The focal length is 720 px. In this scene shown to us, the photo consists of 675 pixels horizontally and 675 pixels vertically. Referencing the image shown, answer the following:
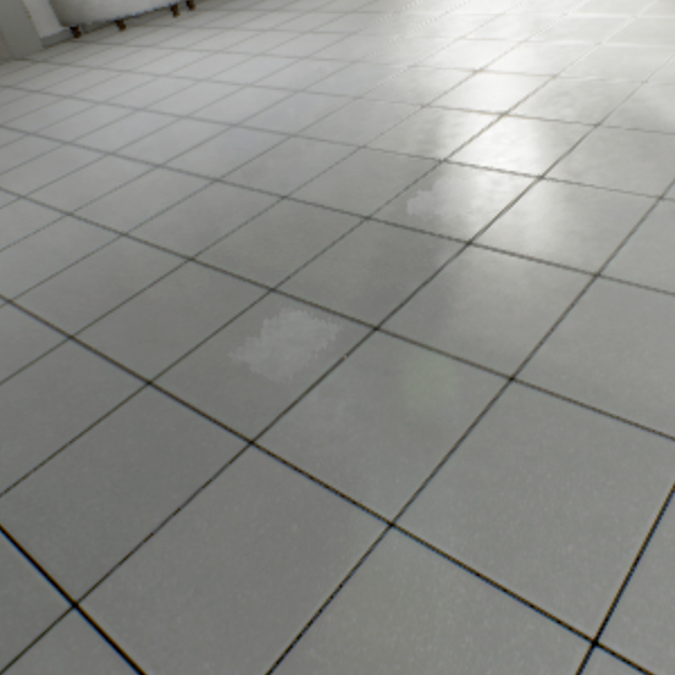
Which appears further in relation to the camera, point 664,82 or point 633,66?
point 633,66

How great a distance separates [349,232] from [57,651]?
157 cm

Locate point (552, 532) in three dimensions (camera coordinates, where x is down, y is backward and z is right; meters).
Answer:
(0.40, -1.58, 0.46)

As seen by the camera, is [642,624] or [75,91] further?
[75,91]

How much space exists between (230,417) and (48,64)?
552cm

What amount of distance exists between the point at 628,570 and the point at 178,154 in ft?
10.4

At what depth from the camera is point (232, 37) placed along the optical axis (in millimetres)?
5789

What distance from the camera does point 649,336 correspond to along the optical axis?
6.26 feet

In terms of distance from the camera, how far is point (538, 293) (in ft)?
7.16

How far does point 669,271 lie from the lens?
208 centimetres

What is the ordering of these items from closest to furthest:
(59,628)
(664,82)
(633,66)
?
(59,628) < (664,82) < (633,66)

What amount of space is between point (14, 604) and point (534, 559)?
1.16m

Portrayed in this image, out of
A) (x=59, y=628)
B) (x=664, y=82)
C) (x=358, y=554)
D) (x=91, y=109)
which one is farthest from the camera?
(x=91, y=109)

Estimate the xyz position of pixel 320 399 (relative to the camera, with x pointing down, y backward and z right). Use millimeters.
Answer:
(154, -2110, -34)

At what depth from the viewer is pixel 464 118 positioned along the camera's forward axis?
3.36 meters

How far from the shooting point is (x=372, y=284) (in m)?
2.47

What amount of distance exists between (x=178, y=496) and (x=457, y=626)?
2.65ft

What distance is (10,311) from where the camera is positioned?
9.84 feet

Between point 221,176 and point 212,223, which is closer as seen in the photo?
point 212,223

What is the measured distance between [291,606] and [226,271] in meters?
1.43

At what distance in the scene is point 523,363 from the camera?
6.49 ft

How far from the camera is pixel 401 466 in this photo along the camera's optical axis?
1.84m

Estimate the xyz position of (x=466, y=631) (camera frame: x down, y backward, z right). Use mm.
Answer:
(543, -1491, 259)
